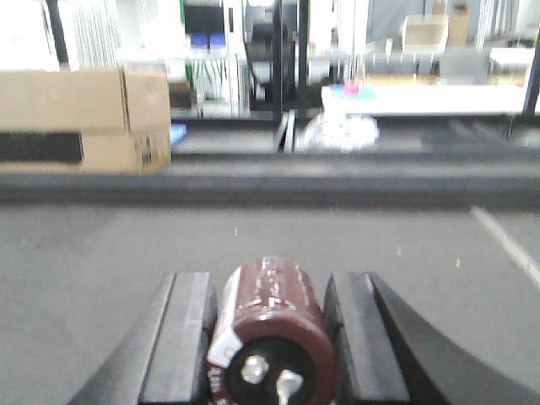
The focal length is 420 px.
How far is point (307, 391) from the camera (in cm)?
8.6
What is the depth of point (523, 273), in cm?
64.4
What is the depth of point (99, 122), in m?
0.884
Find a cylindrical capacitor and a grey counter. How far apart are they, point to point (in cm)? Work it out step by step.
Cylindrical capacitor: at (267, 296), depth ≈ 9.6 cm
Grey counter: at (101, 253), depth ≈ 73.7 cm
Gap in the image plane ≈ 30.6 cm
Depth gap = 73.7 − 9.6 = 64.1 cm
Straight-line distance = √(gap in the image plane² + depth gap²) = √(30.6² + 64.1²) = 71.0 cm
